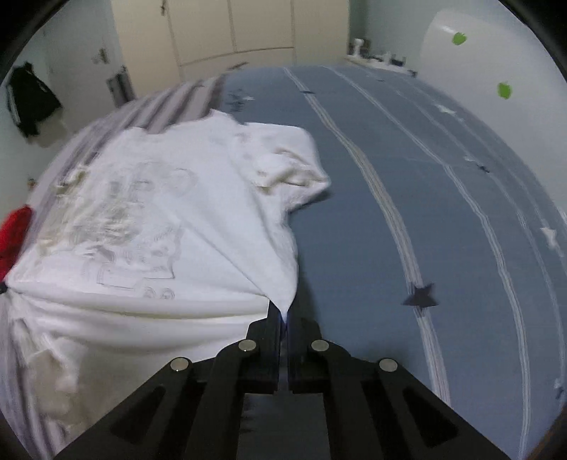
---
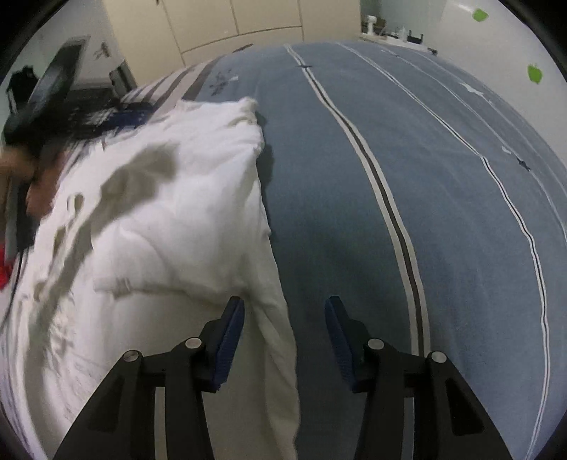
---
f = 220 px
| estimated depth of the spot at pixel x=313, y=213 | 0.174 meters |
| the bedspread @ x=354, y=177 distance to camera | 0.188 meters |
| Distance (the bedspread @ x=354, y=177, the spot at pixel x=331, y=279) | 0.101 meters |
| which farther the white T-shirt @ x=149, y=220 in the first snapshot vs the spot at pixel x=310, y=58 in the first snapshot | the spot at pixel x=310, y=58 in the first snapshot |
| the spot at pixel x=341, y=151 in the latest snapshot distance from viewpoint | 0.207 meters |
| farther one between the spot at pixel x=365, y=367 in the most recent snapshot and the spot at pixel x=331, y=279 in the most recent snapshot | the spot at pixel x=331, y=279 in the most recent snapshot |
